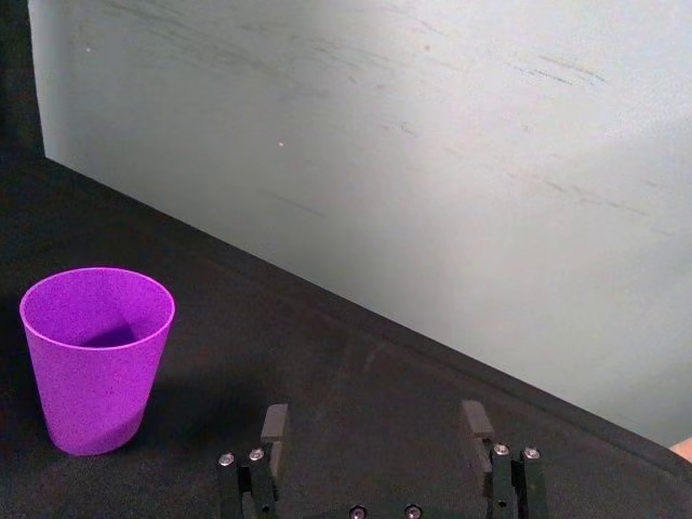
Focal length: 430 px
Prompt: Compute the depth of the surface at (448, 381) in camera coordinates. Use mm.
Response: 368 millimeters or so.

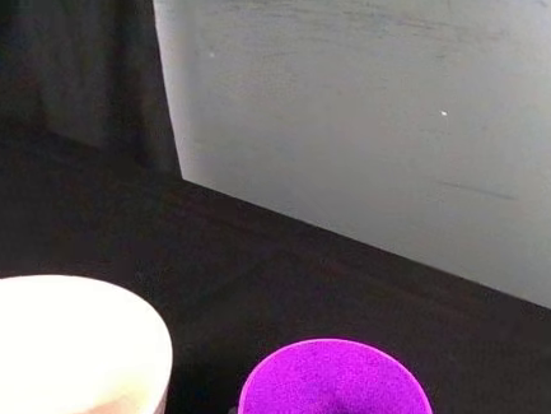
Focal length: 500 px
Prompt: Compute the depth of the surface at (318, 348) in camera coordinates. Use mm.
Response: 157 millimeters or so.

